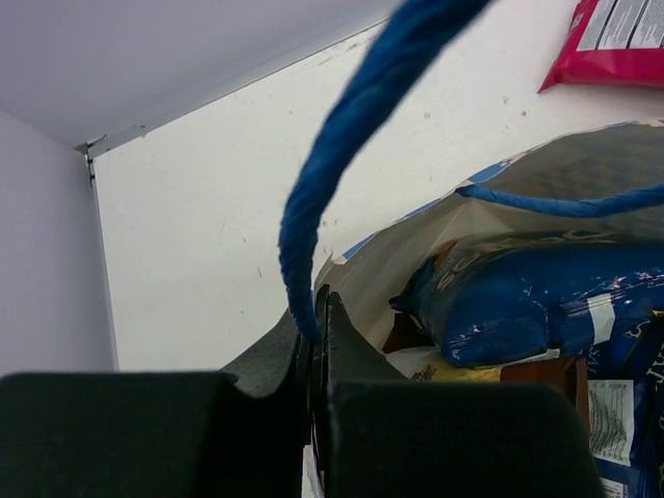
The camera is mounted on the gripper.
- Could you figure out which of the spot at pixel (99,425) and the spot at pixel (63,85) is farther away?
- The spot at pixel (63,85).
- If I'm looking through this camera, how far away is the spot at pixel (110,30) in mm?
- 480 mm.
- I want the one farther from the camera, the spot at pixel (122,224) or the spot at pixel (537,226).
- The spot at pixel (122,224).
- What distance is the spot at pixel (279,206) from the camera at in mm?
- 506 mm.
